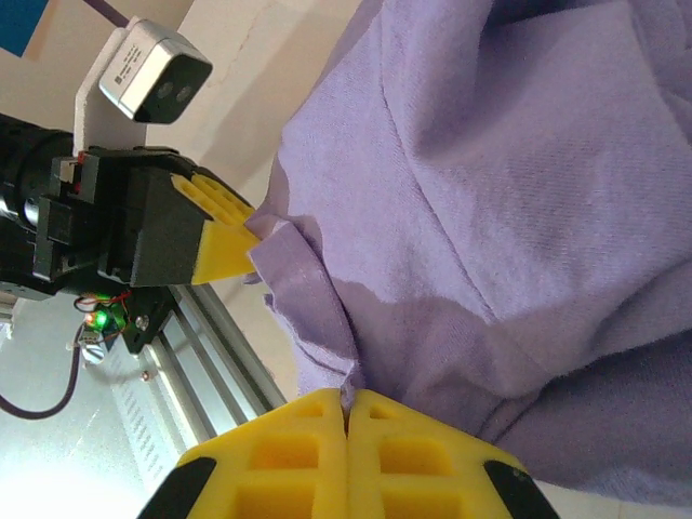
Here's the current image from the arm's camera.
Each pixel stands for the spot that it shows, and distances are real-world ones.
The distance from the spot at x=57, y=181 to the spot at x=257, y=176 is 0.185 metres.
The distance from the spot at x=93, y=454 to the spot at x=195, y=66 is 0.383 metres.
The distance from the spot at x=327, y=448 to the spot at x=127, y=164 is 0.189 metres.
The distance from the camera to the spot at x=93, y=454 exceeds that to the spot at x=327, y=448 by 0.339 metres.
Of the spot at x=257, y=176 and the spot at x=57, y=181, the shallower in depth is the spot at x=57, y=181.
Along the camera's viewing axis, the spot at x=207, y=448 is 0.066 metres out.
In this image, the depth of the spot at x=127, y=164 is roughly 0.206 metres.
